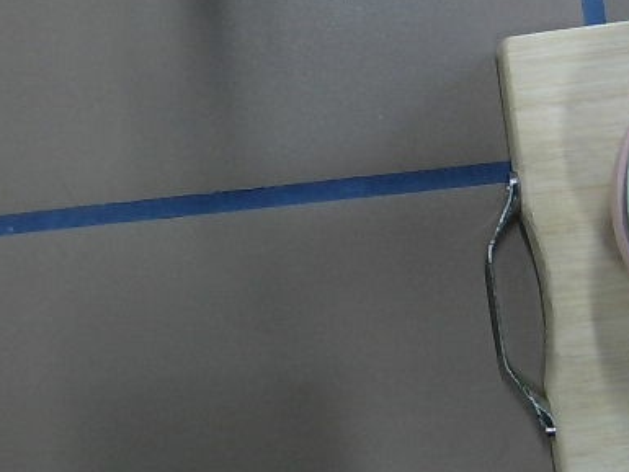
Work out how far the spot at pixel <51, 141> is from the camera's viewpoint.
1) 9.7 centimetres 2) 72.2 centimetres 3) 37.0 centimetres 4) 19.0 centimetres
3

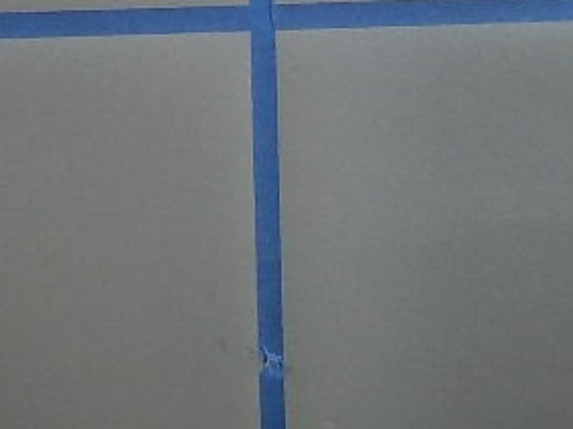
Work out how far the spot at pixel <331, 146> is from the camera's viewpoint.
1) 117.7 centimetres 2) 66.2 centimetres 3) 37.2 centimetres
3

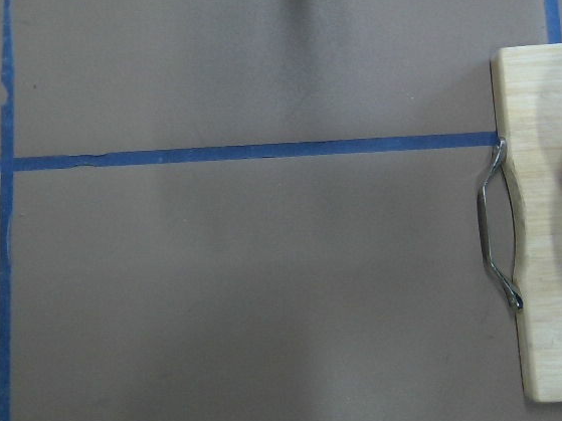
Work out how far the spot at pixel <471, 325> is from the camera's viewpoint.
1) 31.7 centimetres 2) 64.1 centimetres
1

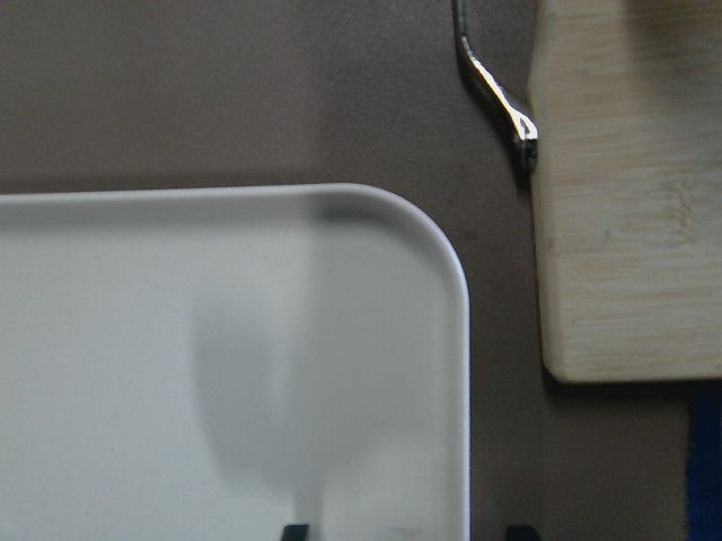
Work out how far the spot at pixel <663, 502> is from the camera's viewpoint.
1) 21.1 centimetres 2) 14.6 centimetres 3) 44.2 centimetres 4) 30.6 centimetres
2

